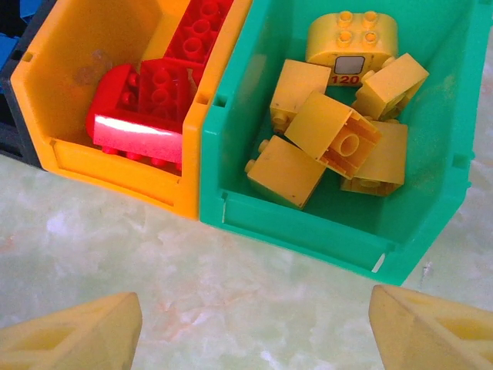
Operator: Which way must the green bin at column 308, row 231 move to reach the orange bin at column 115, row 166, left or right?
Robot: Left.
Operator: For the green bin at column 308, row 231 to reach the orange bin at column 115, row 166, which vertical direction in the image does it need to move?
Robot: Up.
